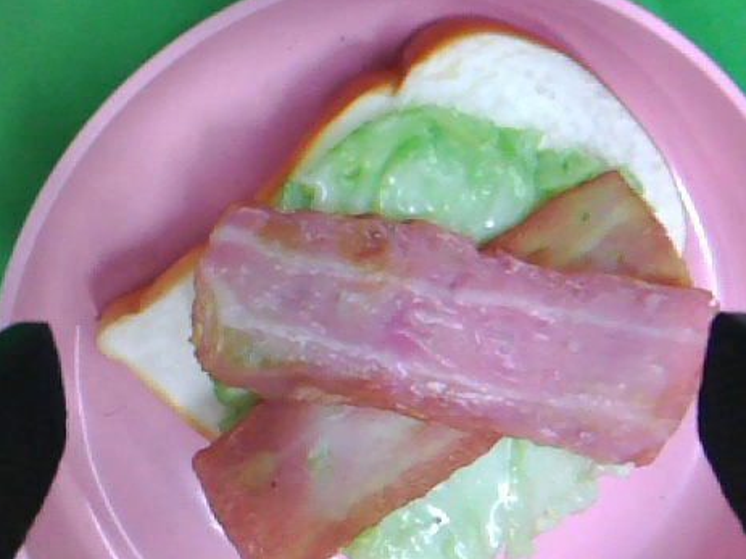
### how far do the fingers have to go forward to get to the plate at (203, 120)
A: 24 cm
B: 17 cm
C: 12 cm
D: 9 cm
D

### Is the plate at (203, 120) positioned to the left or right of the gripper in this frame?
A: right
B: left
B

